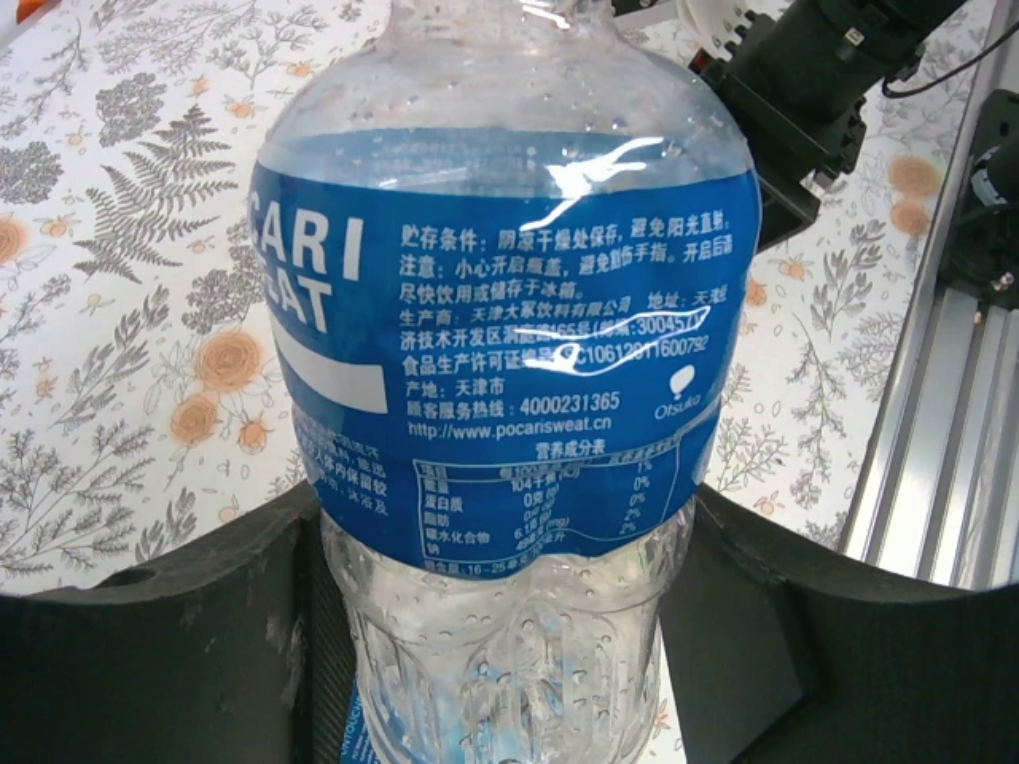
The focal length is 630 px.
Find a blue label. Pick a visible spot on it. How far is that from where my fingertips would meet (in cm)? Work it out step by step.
Where the fingertips would meet: pixel (508, 462), depth ≈ 14.9 cm
Blue label: pixel (510, 319), depth ≈ 5.9 cm
Ahead = object depth - fingertip depth = 5.9 - 14.9 = -9.0 cm
Right of the fingertips ≈ -0.1 cm
Down from the fingertips ≈ -2.5 cm
Distance = √(ahead² + right² + down²) = √((-9.0)² + (-0.1)² + (-2.5)²) = 9.3 cm
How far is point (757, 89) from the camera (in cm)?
30.0
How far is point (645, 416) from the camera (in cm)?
6.6
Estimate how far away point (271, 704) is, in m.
0.085
